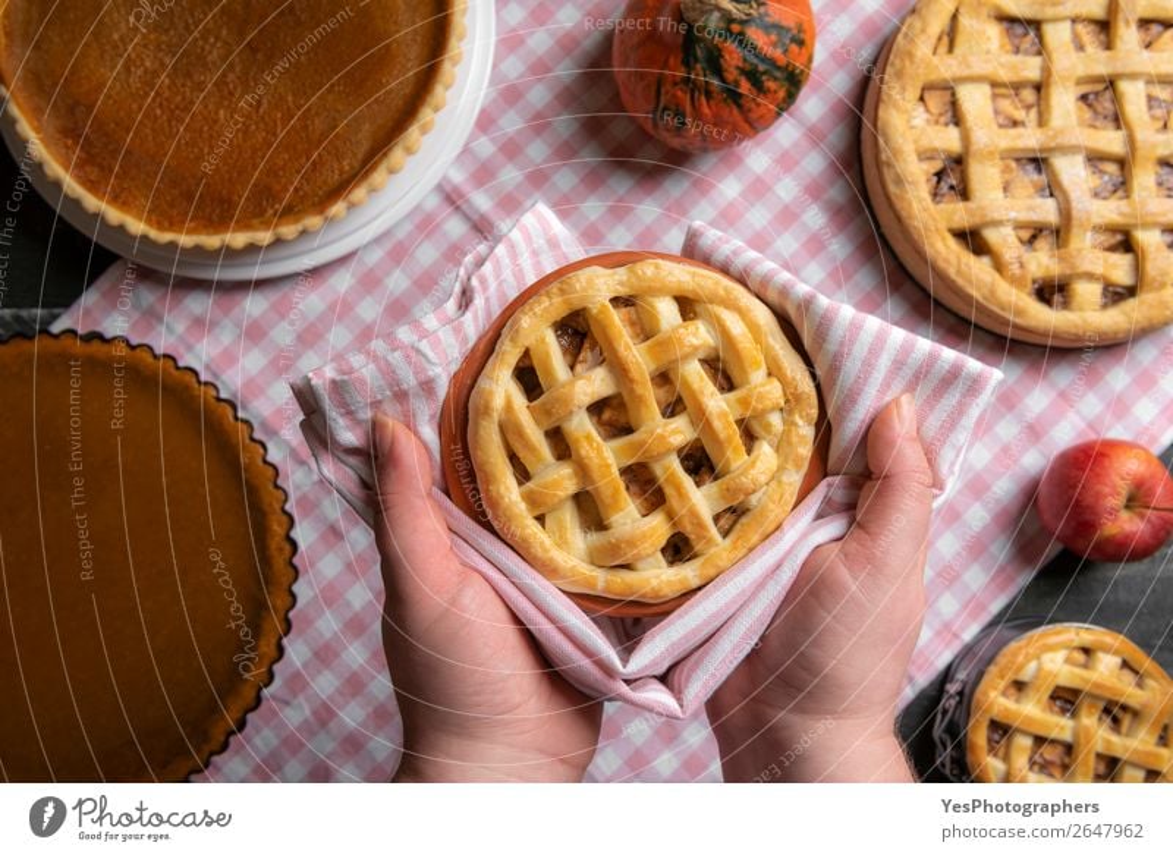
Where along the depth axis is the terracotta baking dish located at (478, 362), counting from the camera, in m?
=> ~0.489 meters
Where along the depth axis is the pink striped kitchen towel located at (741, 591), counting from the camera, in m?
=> ~0.489 meters
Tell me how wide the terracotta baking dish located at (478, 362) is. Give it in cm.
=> ~13.0 centimeters
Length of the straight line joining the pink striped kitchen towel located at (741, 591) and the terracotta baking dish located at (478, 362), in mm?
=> ~120 millimeters
